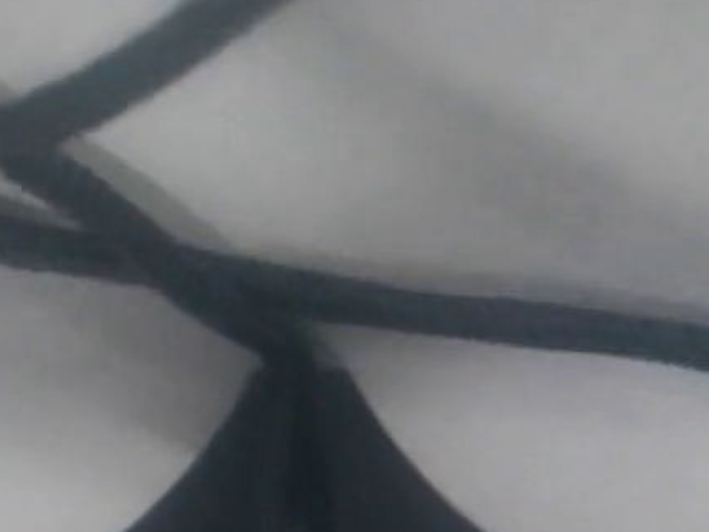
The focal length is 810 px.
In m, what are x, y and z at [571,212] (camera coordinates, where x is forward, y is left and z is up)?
(0.115, -0.030, 0.008)

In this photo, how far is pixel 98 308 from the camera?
0.115 meters

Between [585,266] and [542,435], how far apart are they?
0.028 metres

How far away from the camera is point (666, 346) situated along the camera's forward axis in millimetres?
123

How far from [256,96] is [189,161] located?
1.3cm

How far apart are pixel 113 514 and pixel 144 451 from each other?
0.012m

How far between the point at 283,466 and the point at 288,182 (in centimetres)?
3.8

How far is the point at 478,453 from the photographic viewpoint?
0.424 ft

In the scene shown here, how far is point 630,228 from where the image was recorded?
0.384ft

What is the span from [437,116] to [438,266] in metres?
0.022

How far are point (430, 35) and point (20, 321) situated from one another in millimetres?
69

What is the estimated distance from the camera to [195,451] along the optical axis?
124mm

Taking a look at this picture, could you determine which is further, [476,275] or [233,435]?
[476,275]

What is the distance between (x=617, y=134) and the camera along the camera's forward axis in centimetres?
11.1

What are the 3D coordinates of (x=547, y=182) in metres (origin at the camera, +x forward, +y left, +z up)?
(0.113, -0.026, 0.012)

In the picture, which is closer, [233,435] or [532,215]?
[233,435]

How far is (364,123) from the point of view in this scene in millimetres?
107

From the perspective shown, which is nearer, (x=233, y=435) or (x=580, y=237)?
(x=233, y=435)

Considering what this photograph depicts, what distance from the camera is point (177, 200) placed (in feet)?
0.360

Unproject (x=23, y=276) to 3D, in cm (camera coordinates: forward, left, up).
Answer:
(11.3, 4.6, -0.2)

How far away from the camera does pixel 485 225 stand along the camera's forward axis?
115 millimetres
